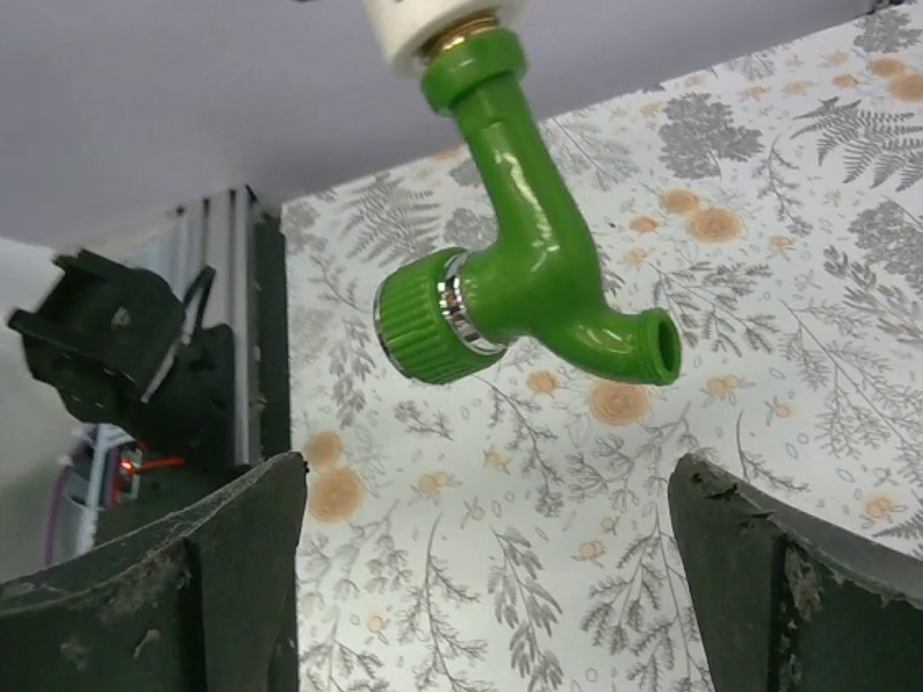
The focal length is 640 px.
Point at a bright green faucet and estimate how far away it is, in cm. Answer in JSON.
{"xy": [452, 310], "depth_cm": 17.7}
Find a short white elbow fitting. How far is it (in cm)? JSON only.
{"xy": [411, 31], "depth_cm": 14.9}
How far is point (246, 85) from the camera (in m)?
0.611
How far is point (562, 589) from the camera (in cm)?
36.6
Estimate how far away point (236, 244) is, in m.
0.625
